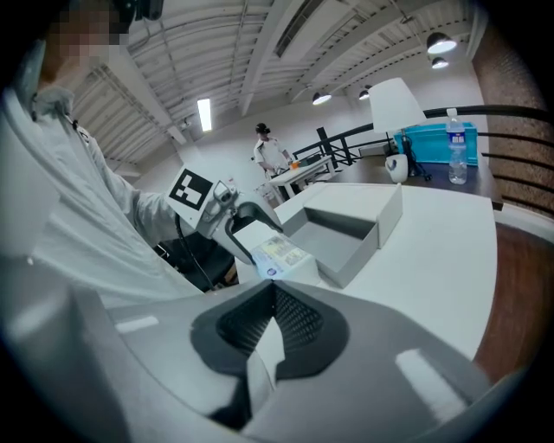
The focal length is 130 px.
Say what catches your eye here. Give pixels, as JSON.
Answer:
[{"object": "pack", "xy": [280, 253]}]

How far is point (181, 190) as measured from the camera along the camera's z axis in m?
0.168

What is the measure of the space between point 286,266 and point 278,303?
4.26 inches

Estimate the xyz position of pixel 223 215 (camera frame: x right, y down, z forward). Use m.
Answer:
(-0.095, -0.006, 0.222)

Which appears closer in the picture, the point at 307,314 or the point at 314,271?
the point at 307,314

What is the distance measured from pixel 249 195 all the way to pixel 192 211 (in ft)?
0.338

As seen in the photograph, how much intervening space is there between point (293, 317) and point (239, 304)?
3.7 cm

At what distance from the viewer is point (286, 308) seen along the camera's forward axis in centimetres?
8.3

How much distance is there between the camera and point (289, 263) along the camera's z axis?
204 mm

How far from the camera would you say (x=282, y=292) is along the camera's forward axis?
0.089 meters

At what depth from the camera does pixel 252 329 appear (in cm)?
7.6

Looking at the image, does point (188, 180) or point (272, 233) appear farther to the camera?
point (272, 233)

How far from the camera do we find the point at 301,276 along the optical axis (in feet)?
0.676

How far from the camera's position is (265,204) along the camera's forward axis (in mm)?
246

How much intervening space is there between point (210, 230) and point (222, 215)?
3.3 cm

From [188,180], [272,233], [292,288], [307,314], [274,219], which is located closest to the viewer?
[307,314]

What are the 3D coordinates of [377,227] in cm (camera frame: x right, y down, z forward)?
(19.1, 1.6, 21.4)

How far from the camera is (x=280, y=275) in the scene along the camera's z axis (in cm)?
18.9
